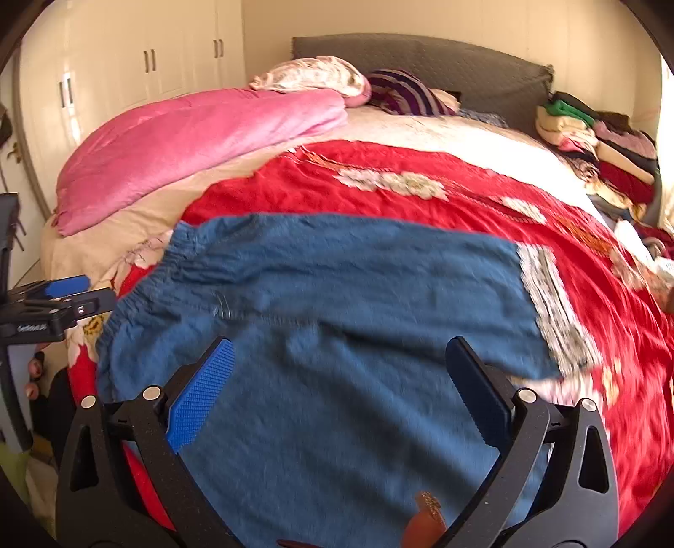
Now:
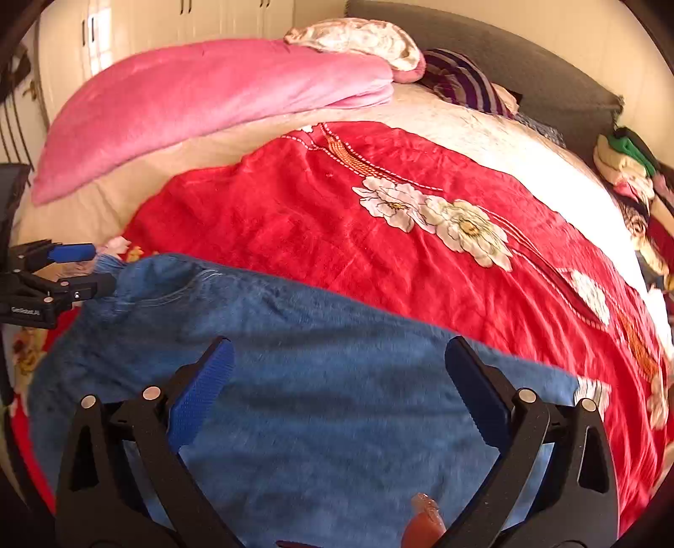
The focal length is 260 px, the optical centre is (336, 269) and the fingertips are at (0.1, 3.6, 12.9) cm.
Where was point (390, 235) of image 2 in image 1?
[362, 192]
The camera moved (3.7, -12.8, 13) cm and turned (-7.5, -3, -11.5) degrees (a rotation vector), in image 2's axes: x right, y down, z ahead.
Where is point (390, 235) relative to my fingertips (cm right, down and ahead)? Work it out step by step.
Same point in image 1: (362, 192)
Lens distortion: small
Corrected for the turn = (362, 192) rotated by (7.5, 3, 11.5) degrees = (397, 161)
Shift in y = 161 - 235 = -74 px
Pixels from centre = 161 - 269 = -108 px
Depth = (focal length * move down - pixels from centre * move ahead) / shift = (260 * (-12.8) - (-108) * 13) / (-74) = (-3328 - (-1404)) / (-74) = -1924 / (-74) = 26.0 cm
Right of the camera = (x - centre x) * depth / focal length = (390 - 336) * 26.0 / 260 = 5.4 cm
Down from the camera = (y - centre y) * depth / focal length = (235 - 269) * 26.0 / 260 = -3.4 cm
Offset = (right, down, depth) - fingertips = (5.4, -3.4, 26.0) - (0.1, 3.6, 12.9) = (5.3, -7.0, 13.1) cm
If I closed now, would that point be between the fingertips? no
